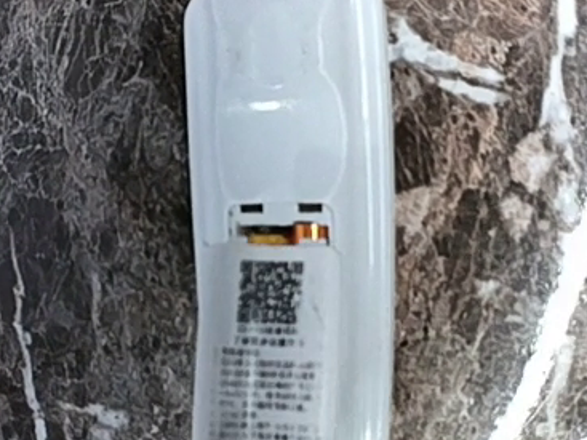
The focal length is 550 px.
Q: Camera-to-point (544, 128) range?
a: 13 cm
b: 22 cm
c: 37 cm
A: a
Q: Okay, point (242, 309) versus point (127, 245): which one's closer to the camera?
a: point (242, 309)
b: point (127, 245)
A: a
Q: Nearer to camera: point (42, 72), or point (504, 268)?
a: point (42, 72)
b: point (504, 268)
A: b
